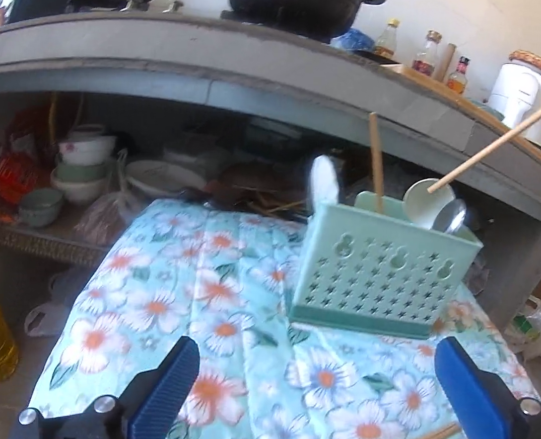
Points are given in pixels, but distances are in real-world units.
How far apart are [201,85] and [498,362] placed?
56.8cm

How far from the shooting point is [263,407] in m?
0.215

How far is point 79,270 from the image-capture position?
2.855ft

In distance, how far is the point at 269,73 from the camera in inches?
13.87

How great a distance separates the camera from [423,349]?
0.293 meters

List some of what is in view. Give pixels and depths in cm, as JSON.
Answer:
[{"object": "floral cloth", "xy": [233, 303], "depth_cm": 31.6}, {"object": "mint green utensil basket", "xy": [384, 268], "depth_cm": 29.2}, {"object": "concrete counter", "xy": [263, 67], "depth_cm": 34.9}, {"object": "white kettle", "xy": [523, 92], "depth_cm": 61.9}]

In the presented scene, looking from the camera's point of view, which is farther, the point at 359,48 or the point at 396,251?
the point at 359,48

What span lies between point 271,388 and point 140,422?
7.68 inches

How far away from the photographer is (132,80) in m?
0.387

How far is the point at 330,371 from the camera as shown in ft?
0.839

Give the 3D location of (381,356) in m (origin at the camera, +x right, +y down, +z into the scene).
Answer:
(0.109, 0.137, 0.274)

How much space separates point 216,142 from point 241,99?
0.425 meters

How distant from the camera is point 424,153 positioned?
0.441 meters

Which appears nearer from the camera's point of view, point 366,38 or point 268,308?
point 268,308

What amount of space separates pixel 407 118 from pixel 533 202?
1.258ft

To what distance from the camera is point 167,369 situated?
86mm

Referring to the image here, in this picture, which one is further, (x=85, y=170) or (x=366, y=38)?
(x=366, y=38)

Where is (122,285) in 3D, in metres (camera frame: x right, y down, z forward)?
(-0.157, 0.063, 0.293)
